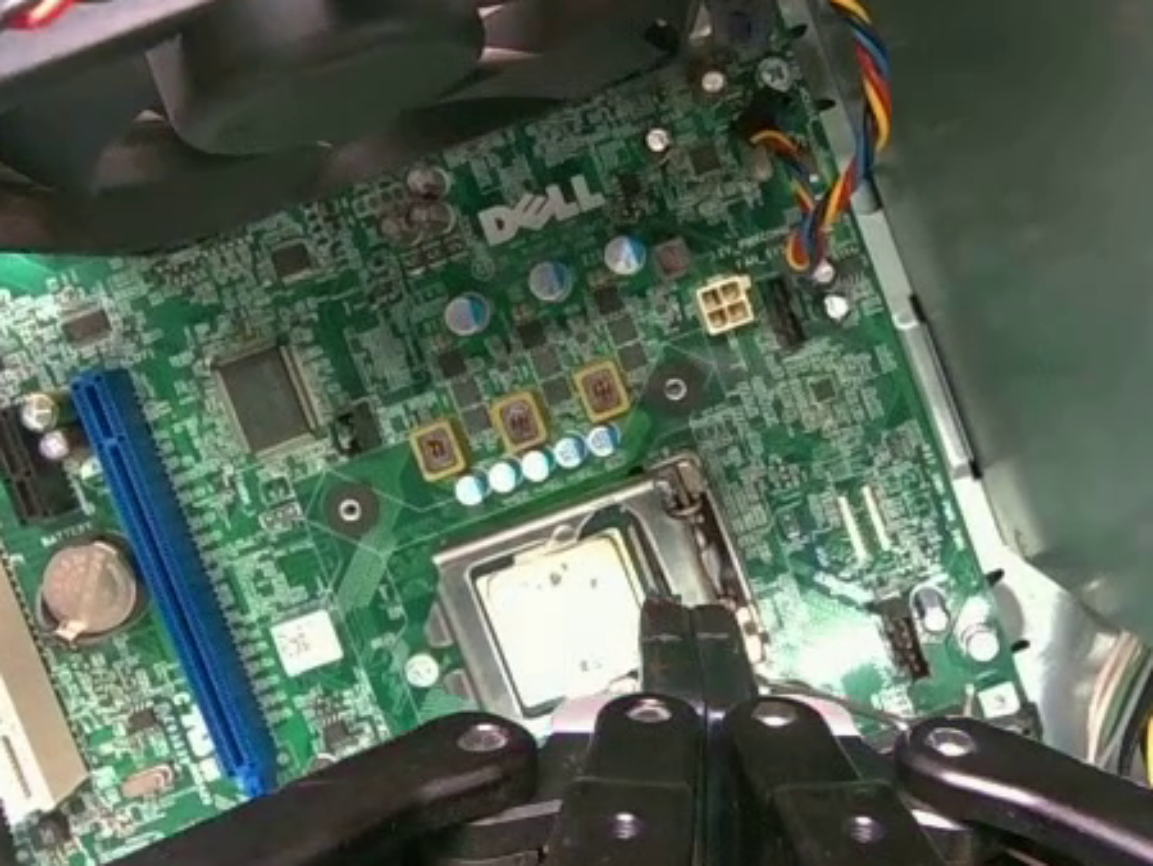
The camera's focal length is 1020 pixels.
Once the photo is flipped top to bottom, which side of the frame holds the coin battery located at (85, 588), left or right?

left

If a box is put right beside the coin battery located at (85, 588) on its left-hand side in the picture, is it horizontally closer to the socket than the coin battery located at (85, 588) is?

no

